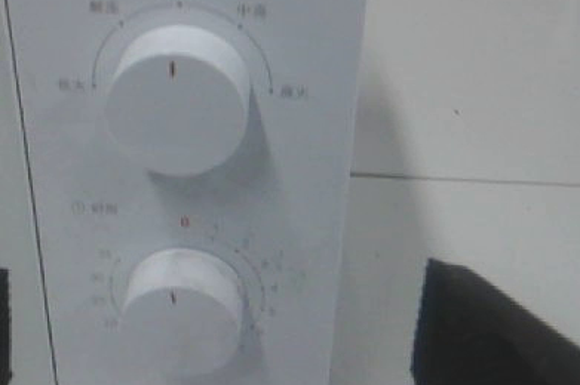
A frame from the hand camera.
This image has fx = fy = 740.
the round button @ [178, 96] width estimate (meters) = 0.035
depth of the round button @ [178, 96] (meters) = 0.183
